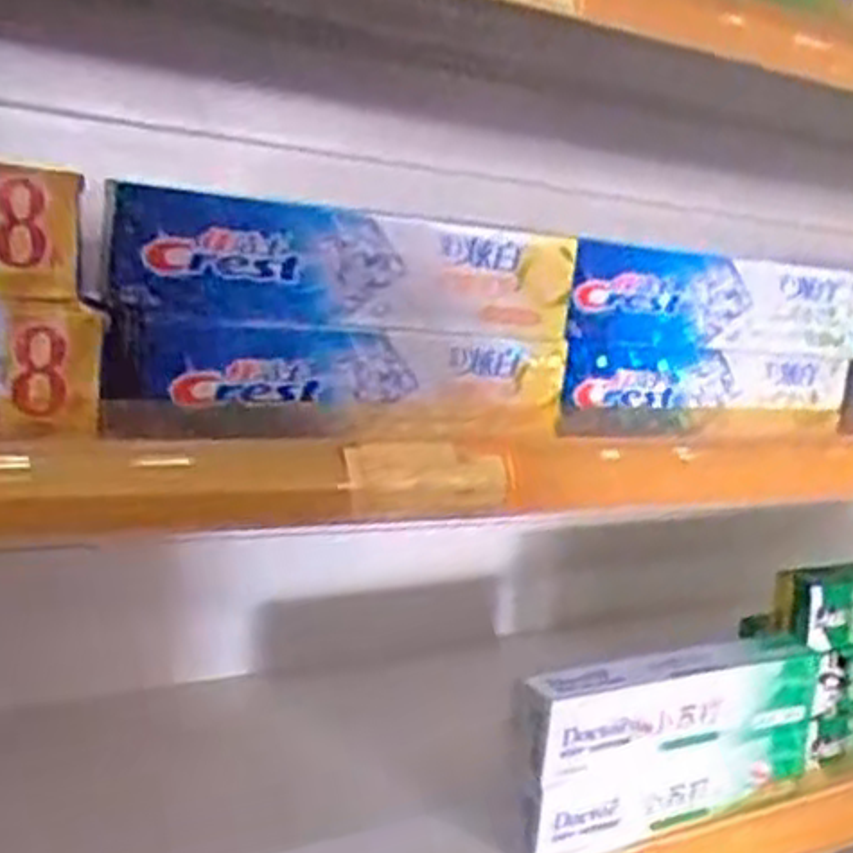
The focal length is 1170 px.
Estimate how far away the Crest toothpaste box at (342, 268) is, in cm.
58.1
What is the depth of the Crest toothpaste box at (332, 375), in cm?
57.7
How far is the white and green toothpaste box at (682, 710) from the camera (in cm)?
77.0
